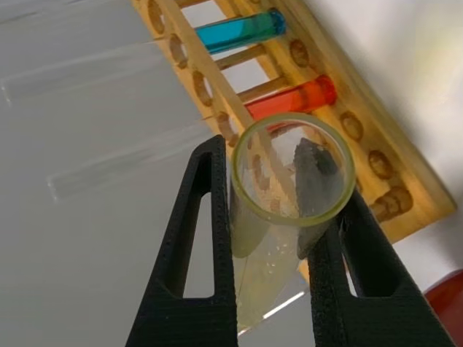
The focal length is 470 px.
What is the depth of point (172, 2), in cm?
27.8
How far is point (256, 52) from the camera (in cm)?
33.7
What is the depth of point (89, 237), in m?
0.432
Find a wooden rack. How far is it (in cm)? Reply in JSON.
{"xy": [402, 189], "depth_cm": 27.2}
